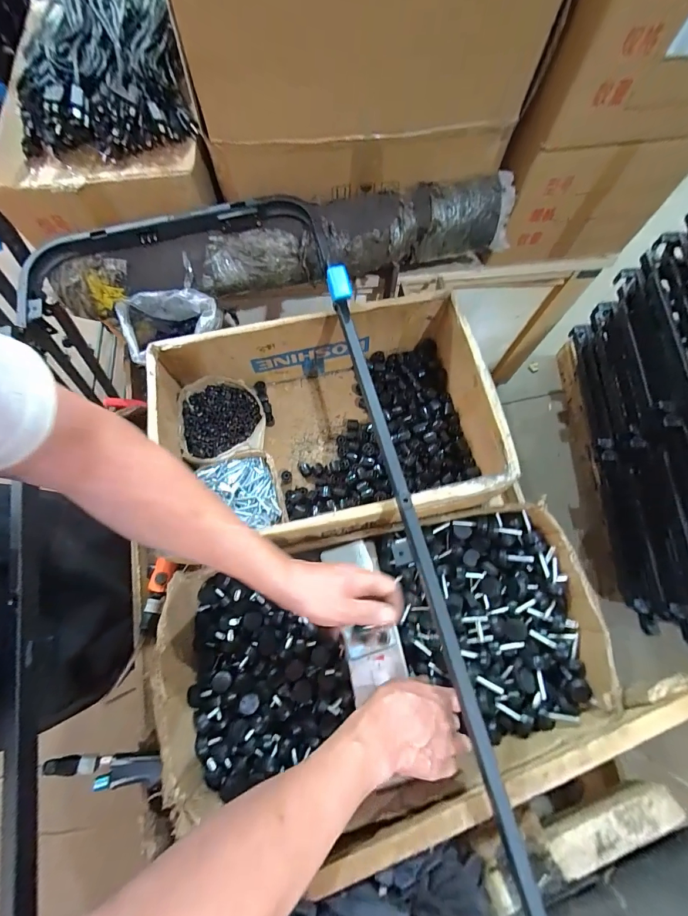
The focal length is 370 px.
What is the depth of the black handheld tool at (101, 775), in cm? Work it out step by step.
Edge pixels: (41, 774), (162, 771)
Actual span across the view: about 17.6 cm
Apparent span = sqrt((162 - 41)^2 + (774 - 771)^2) = 121 px
Distance from the camera = focal length * actual span / apparent span = 370 * 17.6 / 121 = 53.8 cm
